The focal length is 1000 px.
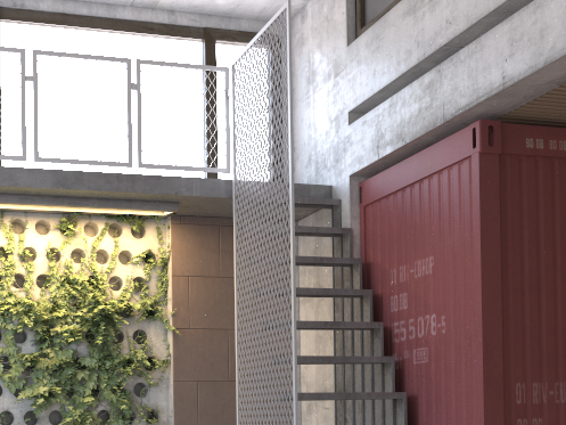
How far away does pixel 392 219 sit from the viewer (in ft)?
27.9

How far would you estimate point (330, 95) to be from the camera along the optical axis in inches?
376

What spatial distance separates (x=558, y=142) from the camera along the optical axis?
7.58 metres

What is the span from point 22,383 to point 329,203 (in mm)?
3225

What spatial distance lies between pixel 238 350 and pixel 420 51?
279 centimetres

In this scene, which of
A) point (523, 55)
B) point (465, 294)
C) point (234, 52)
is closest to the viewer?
point (523, 55)

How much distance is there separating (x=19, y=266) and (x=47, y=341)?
0.74 m

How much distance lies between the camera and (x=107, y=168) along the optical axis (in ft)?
31.8

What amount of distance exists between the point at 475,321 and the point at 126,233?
3810 mm

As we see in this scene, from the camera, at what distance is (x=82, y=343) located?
9.23m

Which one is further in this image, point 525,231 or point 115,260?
point 115,260

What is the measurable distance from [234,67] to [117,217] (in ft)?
5.84

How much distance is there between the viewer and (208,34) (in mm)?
10325

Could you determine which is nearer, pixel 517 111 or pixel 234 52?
pixel 517 111

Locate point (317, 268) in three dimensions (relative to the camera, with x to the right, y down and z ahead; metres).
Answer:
(0.32, 0.53, 9.58)

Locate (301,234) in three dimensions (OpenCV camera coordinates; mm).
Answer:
(158, 196, 8965)

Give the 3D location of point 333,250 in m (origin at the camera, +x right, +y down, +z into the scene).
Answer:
(0.45, 0.35, 9.26)

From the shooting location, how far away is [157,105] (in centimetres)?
1002

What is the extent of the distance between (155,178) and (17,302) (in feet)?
5.72

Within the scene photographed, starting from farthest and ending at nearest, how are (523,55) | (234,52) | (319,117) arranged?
1. (234,52)
2. (319,117)
3. (523,55)

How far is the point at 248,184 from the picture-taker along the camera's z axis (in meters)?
8.52

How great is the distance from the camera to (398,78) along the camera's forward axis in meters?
8.36

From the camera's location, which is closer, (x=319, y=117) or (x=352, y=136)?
(x=352, y=136)
